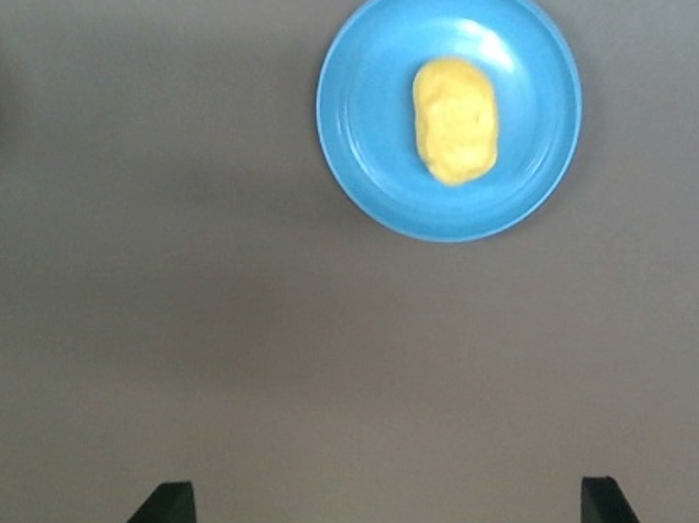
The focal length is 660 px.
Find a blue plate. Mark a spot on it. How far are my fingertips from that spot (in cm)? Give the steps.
Where the fingertips would meet: at (389, 490), depth ~ 16.4 cm
Blue plate: at (464, 16), depth ~ 47.8 cm
Ahead = object depth - fingertip depth = 47.8 - 16.4 = 31.4 cm
Right of the fingertips ~ 3.4 cm
Down from the fingertips ~ -23.2 cm
Straight-line distance = sqrt(ahead**2 + right**2 + down**2) = sqrt(31.4**2 + 3.4**2 + (-23.2)**2) = 39.2 cm
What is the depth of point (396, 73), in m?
0.495
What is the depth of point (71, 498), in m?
0.672
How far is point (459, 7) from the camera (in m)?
0.476
